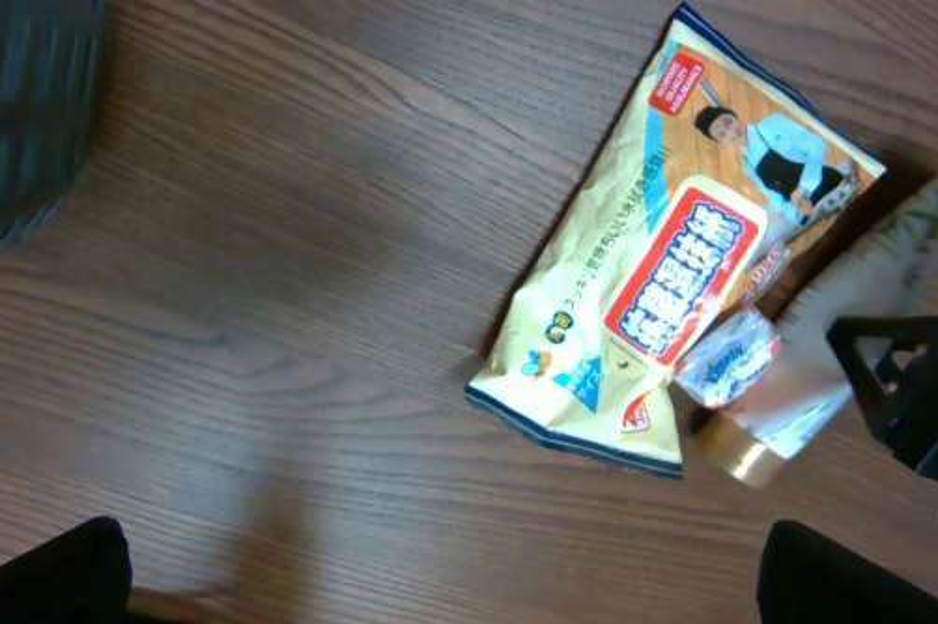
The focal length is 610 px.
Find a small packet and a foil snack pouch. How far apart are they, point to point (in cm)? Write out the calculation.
Small packet: pixel (725, 363), depth ~ 34.1 cm
Foil snack pouch: pixel (725, 178), depth ~ 32.1 cm
Gap across the image ~ 10.0 cm
Depth gap = 34.1 - 32.1 = 2.0 cm
Distance = sqrt(gap across the image**2 + depth gap**2) = sqrt(10.0**2 + 2.0**2) = 10.2 cm
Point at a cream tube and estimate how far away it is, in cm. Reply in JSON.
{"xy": [871, 283], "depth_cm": 34.0}
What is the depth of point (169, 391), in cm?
34.3
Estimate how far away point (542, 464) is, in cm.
38.7
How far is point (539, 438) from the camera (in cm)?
35.4
